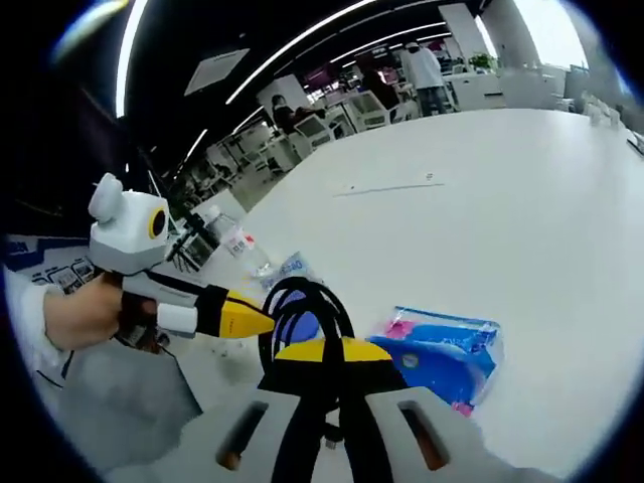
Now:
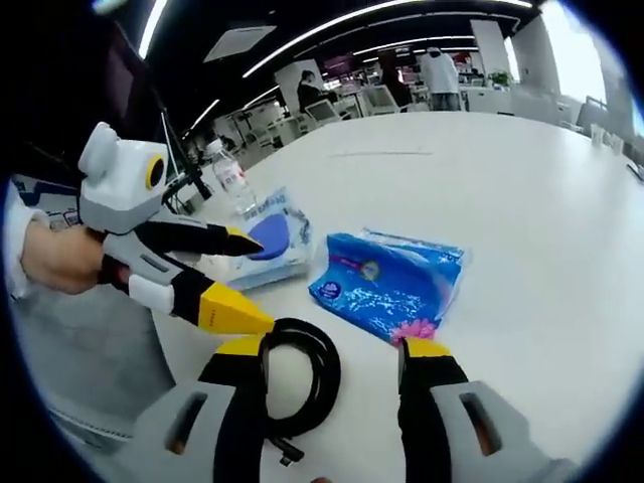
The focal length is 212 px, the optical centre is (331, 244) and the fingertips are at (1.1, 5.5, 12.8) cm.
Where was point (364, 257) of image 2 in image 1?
[403, 350]
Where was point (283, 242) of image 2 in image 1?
[312, 328]
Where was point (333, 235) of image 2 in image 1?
[374, 338]
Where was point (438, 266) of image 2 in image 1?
[473, 358]
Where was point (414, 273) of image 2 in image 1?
[451, 362]
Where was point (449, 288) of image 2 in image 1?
[483, 377]
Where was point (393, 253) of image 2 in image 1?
[431, 348]
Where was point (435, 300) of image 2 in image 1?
[470, 385]
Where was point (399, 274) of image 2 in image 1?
[438, 363]
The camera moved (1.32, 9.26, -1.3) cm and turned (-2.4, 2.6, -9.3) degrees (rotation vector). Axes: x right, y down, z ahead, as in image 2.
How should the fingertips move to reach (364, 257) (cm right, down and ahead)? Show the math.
In image 1: (403, 350)
Lens distortion: too large to triangulate
Depth: about 19.8 cm
Right of the camera = (x - centre x) * depth / focal length = (364 - 331) * 19.8 / 212 = 3.1 cm
Down from the camera = (y - centre y) * depth / focal length = (257 - 244) * 19.8 / 212 = 1.2 cm
Offset = (right, down, depth) - fingertips = (3.1, 1.2, 19.8) - (1.1, 5.5, 12.8) = (2.0, -4.3, 7.0) cm
Between the fingers? no
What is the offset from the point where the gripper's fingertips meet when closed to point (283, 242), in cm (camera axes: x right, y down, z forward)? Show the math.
In image 1: (312, 328)
Lens distortion: small
Without the rotation = (312, 328) rotated by (2.4, -2.6, 9.3) degrees = (290, 314)
Disparity in y = 314 - 242 = 72 px
Pixels from centre = 314 - 244 = 70 px
Depth = (focal length * move down - pixels from centre * move ahead) / disparity = (212 * 9.26 - 70 * (-1.3)) / 72 = (1963.12 - (-91)) / 72 = 2054.12 / 72 = 28.5 cm
Right of the camera: about -6.6 cm
Down from the camera: about -0.3 cm
Offset = (right, down, depth) - fingertips = (-6.6, -0.3, 28.5) - (1.1, 5.5, 12.8) = (-7.7, -5.8, 15.7) cm
Between the fingers? no
